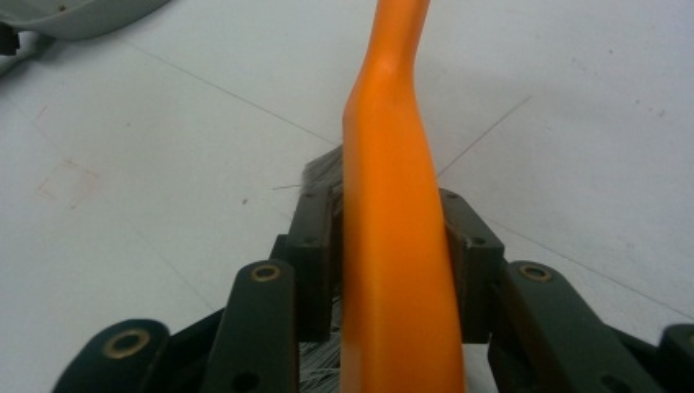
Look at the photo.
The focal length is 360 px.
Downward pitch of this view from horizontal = 58 degrees
